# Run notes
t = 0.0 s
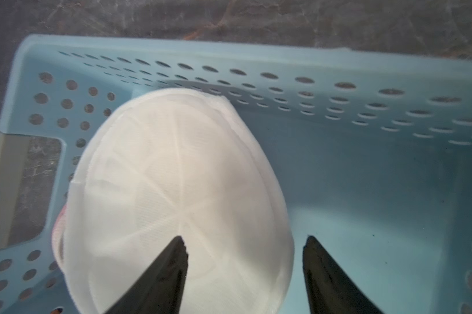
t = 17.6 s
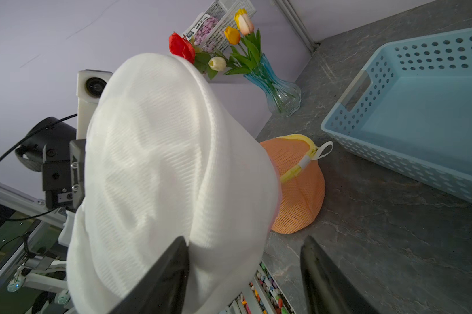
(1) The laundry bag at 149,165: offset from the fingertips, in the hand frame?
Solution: left 5.0 cm, up 3.0 cm, forward 2.3 cm
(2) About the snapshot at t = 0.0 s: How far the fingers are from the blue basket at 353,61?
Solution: 8.8 cm
